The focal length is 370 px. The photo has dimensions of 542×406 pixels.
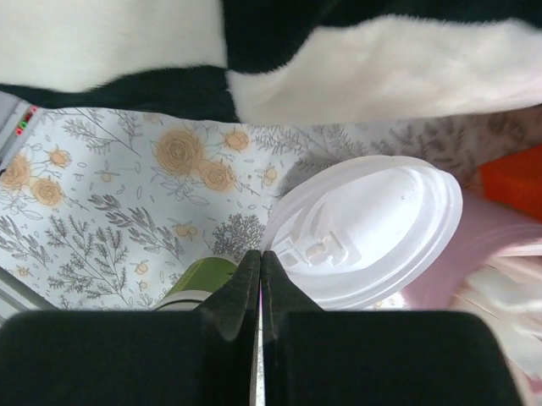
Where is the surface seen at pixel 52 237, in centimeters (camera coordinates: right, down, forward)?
(-22.5, 3.6, 37.1)

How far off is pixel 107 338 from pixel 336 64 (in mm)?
126

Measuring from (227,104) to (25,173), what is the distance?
11.70 inches

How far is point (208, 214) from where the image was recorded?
1.173 feet

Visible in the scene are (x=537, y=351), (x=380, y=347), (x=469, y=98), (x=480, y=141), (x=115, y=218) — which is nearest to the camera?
(x=380, y=347)

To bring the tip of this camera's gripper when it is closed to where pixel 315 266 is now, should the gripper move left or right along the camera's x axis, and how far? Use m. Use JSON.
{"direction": "right", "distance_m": 0.022}

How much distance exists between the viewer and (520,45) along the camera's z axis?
125mm

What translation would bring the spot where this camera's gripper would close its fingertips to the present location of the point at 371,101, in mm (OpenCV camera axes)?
(48, -66, 15)

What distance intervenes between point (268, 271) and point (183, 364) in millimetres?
85

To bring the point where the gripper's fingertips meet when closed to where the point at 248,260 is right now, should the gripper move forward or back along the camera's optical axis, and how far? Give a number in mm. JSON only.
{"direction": "back", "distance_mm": 20}

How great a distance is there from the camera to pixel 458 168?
33.7cm

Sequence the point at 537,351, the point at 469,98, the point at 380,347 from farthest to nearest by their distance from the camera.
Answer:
1. the point at 537,351
2. the point at 469,98
3. the point at 380,347

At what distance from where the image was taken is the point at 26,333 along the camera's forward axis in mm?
32

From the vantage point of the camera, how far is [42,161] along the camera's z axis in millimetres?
349

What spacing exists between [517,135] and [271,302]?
1.104ft

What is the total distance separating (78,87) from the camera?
12.9cm

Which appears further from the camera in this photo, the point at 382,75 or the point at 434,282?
the point at 434,282

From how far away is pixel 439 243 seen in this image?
0.155 meters

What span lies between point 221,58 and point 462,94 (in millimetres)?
103

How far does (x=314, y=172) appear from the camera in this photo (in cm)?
34.3

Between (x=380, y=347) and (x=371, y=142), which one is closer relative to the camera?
(x=380, y=347)

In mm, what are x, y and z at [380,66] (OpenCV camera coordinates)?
(41, -52, 138)

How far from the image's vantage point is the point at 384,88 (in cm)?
15.2

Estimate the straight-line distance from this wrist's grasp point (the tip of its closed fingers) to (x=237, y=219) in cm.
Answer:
21.1

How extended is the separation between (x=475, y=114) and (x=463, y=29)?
0.780 ft

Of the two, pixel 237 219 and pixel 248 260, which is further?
pixel 237 219

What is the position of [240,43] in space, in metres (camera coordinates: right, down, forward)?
(-0.010, -0.050, 0.115)
